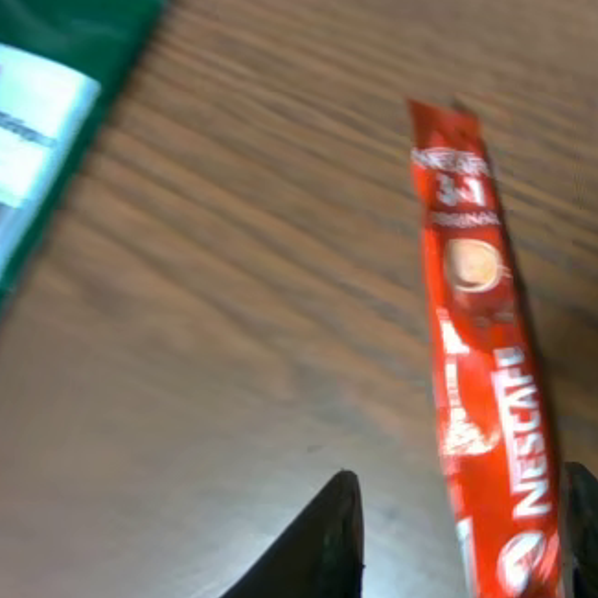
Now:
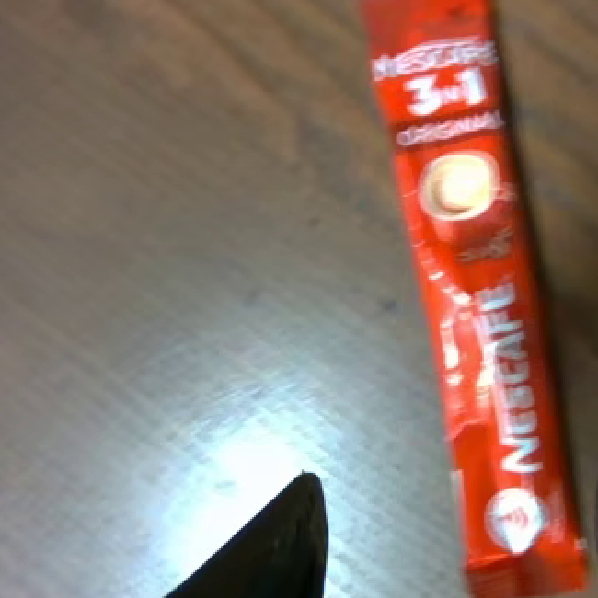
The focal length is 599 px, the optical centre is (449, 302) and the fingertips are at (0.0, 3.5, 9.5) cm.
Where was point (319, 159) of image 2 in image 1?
[311, 392]
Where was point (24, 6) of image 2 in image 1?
[52, 304]
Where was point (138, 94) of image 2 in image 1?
[150, 361]
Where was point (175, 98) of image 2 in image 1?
[181, 359]
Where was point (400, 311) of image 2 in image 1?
[402, 517]
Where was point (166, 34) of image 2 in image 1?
[171, 307]
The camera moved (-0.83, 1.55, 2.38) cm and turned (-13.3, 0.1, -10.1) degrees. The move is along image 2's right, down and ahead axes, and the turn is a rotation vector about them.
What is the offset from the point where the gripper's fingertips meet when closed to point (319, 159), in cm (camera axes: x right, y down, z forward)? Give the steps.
Same point in image 1: (311, 392)
Lens distortion: small
With the camera's turn undone = (311, 392) rotated by (13.3, -0.1, 10.1) degrees = (309, 227)
Disparity in y = 227 - 159 = 68 px
Pixels from centre = 227 - 302 = -75 px
Depth = (focal length * move down - pixels from centre * move ahead) / disparity = (599 * 1.55 - (-75) * 2.38) / 68 = (928.45 - (-178.5)) / 68 = 1106.95 / 68 = 16.3 cm
Right of the camera = (x - centre x) * depth / focal length = (319 - 449) * 16.3 / 599 = -3.5 cm
Down from the camera = (y - centre y) * depth / focal length = (159 - 302) * 16.3 / 599 = -3.9 cm
From the fingertips = (right, down, depth) - fingertips = (-3.5, -3.9, 16.3) - (0.0, 3.5, 9.5) = (-3.5, -7.4, 6.8) cm
Would the fingertips close on that exact spot? no
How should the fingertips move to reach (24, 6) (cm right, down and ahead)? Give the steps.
Same point in image 1: (52, 304)
Lens distortion: small
With the camera's turn undone = (52, 304) rotated by (13.3, -0.1, 10.1) degrees = (53, 89)
Disparity in y = 89 - 6 = 83 px
Pixels from centre = 89 - 302 = -213 px
Depth = (focal length * move down - pixels from centre * move ahead) / disparity = (599 * 1.55 - (-213) * 2.38) / 83 = (928.45 - (-506.94)) / 83 = 1435.39 / 83 = 17.3 cm
Right of the camera ~ -12.4 cm
Down from the camera ~ -8.7 cm
From the fingertips = (right, down, depth) - fingertips = (-12.4, -8.7, 17.3) - (0.0, 3.5, 9.5) = (-12.4, -12.2, 7.8) cm
Would the fingertips close on that exact spot? no
